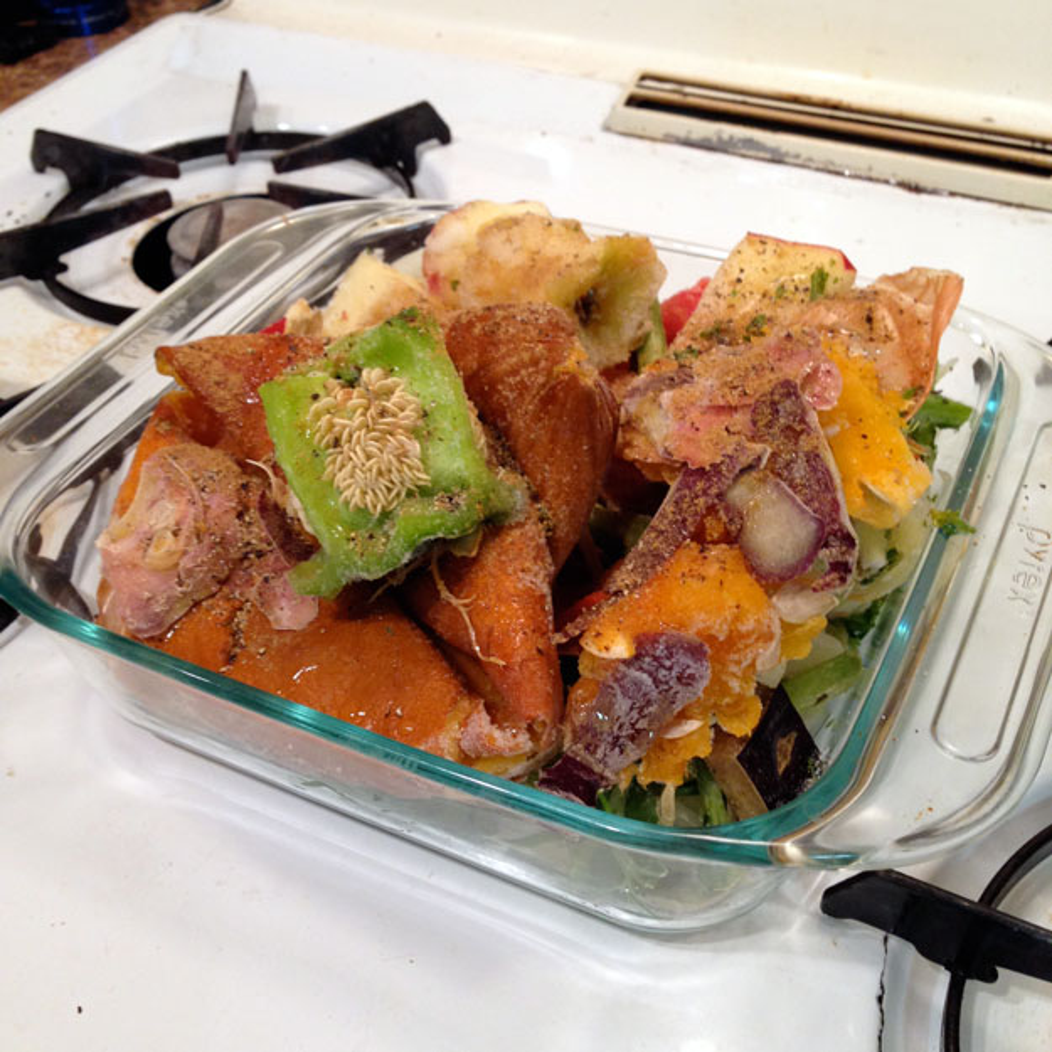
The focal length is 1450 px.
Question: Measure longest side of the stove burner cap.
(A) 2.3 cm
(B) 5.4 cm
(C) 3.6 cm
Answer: B

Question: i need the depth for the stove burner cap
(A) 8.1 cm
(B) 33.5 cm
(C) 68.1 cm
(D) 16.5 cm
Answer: C

